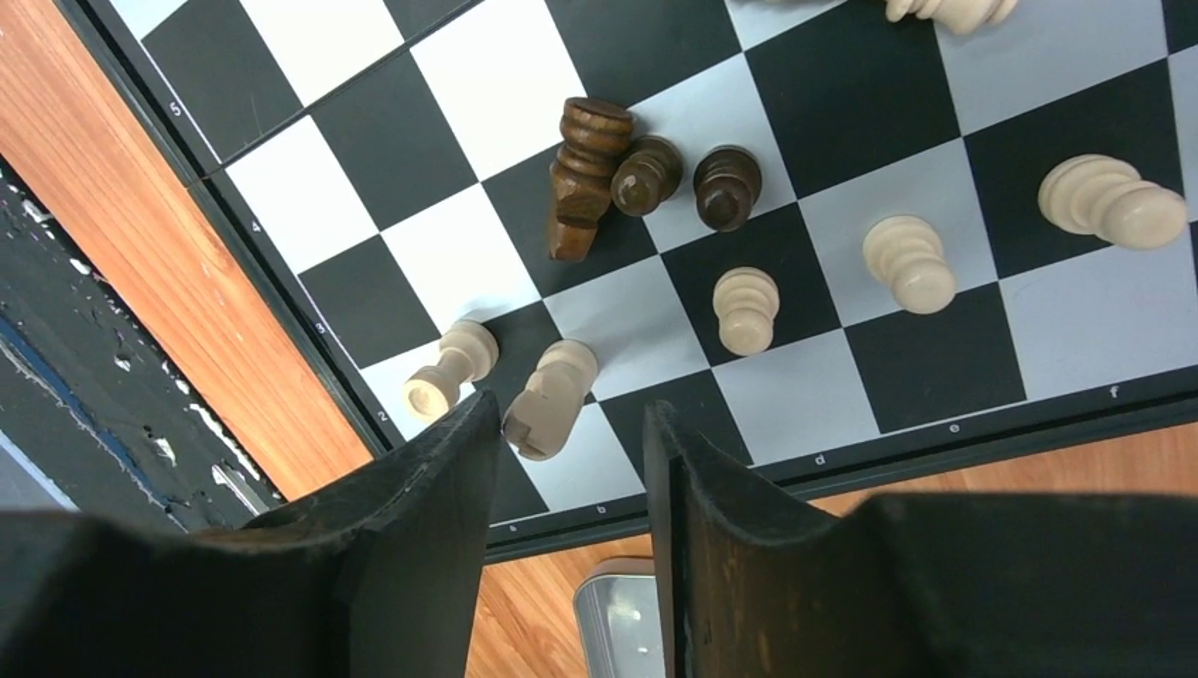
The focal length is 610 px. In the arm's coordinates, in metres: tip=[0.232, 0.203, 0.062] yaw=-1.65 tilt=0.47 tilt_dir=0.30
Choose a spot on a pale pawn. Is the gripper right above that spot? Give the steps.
Pale pawn: pixel (904, 247)
Going straight down, the gripper lands at: (571, 402)
Gap right in the picture ≈ 0.072 m
Gap up in the picture ≈ 0.040 m
Picture right, in the arm's axes = (cos(yaw), sin(yaw)) = (cos(-1.65), sin(-1.65)) = (-0.079, -0.997)
Picture up, in the arm's axes = (-sin(yaw), cos(yaw)) = (0.997, -0.079)
Move = gap right · picture right + gap up · picture up = 0.072 · (-0.079, -0.997) + 0.040 · (0.997, -0.079) = (0.034, -0.075) m
New position = tip + move = (0.232, 0.203) + (0.034, -0.075) = (0.266, 0.128) m
Distance to move = √(0.034² + (-0.075)²) = 0.082 m
Lined up (within 0.02 m)? 0.082 ≥ 0.02, so no
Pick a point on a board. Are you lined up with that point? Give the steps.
Board: pixel (355, 120)
Going straight down, the gripper lands at: (571, 402)
Gap right in the picture ≈ -0.062 m
Gap up in the picture ≈ 0.064 m
Picture right, in the arm's axes = (cos(yaw), sin(yaw)) = (cos(-1.65), sin(-1.65)) = (-0.079, -0.997)
Picture up, in the arm's axes = (-sin(yaw), cos(yaw)) = (0.997, -0.079)
Move = gap right · picture right + gap up · picture up = -0.062 · (-0.079, -0.997) + 0.064 · (0.997, -0.079) = (0.069, 0.057) m
New position = tip + move = (0.232, 0.203) + (0.069, 0.057) = (0.301, 0.260) m
Distance to move = √(0.069² + 0.057²) = 0.089 m
Lined up (within 0.02 m)? 0.089 ≥ 0.02, so no
